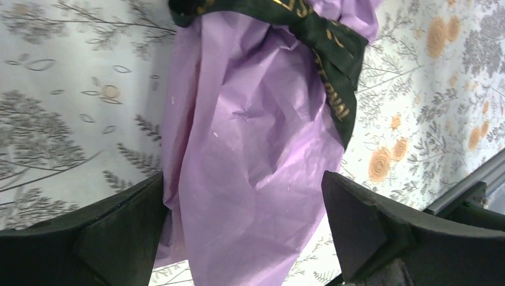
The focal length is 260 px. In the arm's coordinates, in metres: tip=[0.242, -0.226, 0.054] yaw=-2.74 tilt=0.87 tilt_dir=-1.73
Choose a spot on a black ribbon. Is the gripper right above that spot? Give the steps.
Black ribbon: at (337, 44)
Spot straight below the gripper: (249, 178)
Error right in the image ≈ 0.045 m
Error up in the image ≈ 0.076 m
Image right, in the arm's axes = (cos(yaw), sin(yaw)) = (cos(-2.74), sin(-2.74)) = (-0.920, -0.391)
Image up, in the arm's axes = (-sin(yaw), cos(yaw)) = (0.391, -0.920)
Move = error right × image right + error up × image up = 0.045 × (-0.920, -0.391) + 0.076 × (0.391, -0.920) = (-0.012, -0.088) m
New position = tip + move = (0.242, -0.226) + (-0.012, -0.088) = (0.230, -0.314) m
Length of the move = √((-0.012)² + (-0.088)²) = 0.089 m
Lined up (within 0.02 m)? 0.089 ≥ 0.02, so no
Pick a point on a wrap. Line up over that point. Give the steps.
Wrap: at (253, 144)
Spot straight below the gripper: (249, 178)
Error right in the image ≈ 0.000 m
Error up in the image ≈ 0.021 m
Image right, in the arm's axes = (cos(yaw), sin(yaw)) = (cos(-2.74), sin(-2.74)) = (-0.920, -0.391)
Image up, in the arm's axes = (-sin(yaw), cos(yaw)) = (0.391, -0.920)
Move = error right × image right + error up × image up = 0.000 × (-0.920, -0.391) + 0.021 × (0.391, -0.920) = (0.008, -0.019) m
New position = tip + move = (0.242, -0.226) + (0.008, -0.019) = (0.250, -0.245) m
Length of the move = √(0.008² + (-0.019)²) = 0.021 m
Lined up already (within 0.02 m)? 0.021 ≥ 0.02, so no
